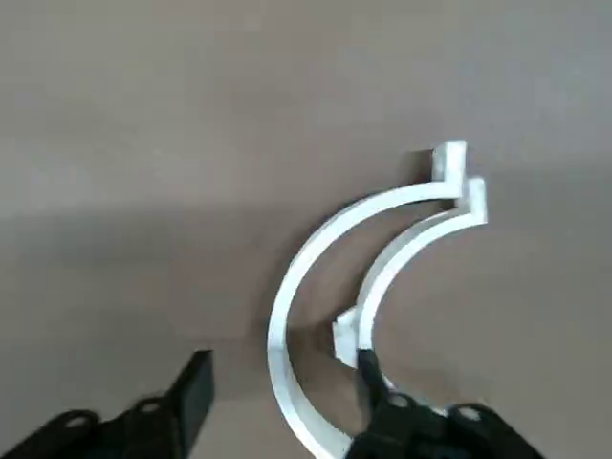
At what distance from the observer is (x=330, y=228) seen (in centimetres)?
16.5

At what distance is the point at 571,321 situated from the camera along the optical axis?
194mm

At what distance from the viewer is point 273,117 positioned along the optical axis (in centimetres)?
18.2

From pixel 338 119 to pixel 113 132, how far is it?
0.112 meters

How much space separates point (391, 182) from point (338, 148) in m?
0.031

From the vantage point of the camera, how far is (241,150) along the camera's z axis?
0.605 feet

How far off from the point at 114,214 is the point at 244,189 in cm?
6.8

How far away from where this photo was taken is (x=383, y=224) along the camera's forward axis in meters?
0.181

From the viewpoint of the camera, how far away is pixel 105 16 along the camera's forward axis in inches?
6.99

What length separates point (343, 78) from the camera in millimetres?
180

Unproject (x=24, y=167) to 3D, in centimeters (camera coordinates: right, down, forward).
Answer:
(-14.4, -3.2, 18.7)

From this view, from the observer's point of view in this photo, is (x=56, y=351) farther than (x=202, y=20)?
Yes

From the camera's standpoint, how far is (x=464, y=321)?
19.4 cm

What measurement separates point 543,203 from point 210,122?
0.562ft

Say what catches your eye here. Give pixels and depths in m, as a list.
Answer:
- small PVC pipe clamp (398,251): 0.169 m

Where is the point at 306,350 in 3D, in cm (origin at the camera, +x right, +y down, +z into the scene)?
(0.0, 6.2, 19.2)

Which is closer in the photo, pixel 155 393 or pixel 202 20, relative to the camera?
pixel 202 20
